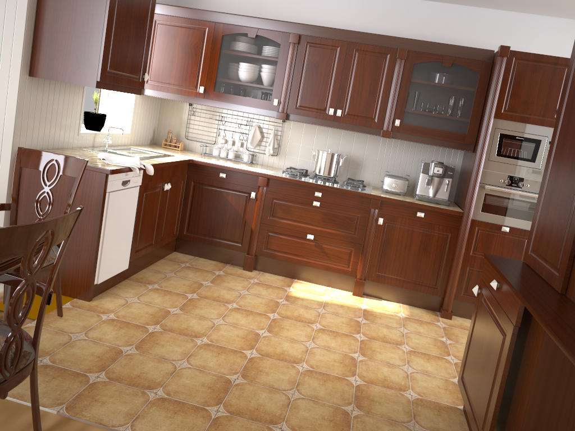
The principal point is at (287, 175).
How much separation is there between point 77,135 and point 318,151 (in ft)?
6.06

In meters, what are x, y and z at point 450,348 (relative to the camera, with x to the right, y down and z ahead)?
(1.05, 1.11, 3.19)

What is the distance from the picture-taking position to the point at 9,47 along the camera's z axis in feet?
9.22

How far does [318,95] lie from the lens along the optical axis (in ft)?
13.0

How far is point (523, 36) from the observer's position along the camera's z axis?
408cm

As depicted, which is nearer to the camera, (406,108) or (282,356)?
(282,356)

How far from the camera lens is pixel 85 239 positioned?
9.59 feet

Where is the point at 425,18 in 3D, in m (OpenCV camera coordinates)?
(1.17, -1.33, 4.20)

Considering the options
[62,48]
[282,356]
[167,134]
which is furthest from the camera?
[167,134]

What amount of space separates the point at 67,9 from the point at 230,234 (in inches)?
80.7

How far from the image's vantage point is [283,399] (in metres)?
2.29

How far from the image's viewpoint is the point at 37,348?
1.38 meters

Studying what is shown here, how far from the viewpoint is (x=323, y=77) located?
13.0 feet

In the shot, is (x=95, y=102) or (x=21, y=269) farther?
(x=95, y=102)

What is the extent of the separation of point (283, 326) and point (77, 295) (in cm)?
125

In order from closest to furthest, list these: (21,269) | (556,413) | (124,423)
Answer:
(21,269) → (556,413) → (124,423)

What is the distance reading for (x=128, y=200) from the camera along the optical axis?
3.18 meters

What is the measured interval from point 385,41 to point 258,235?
1831 millimetres

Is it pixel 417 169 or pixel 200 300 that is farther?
pixel 417 169

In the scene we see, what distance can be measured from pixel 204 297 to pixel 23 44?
74.7 inches

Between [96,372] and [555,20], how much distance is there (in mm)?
4122

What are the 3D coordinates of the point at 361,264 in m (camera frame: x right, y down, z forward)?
(0.58, 0.69, 3.87)

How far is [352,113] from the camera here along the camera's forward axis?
3.93m
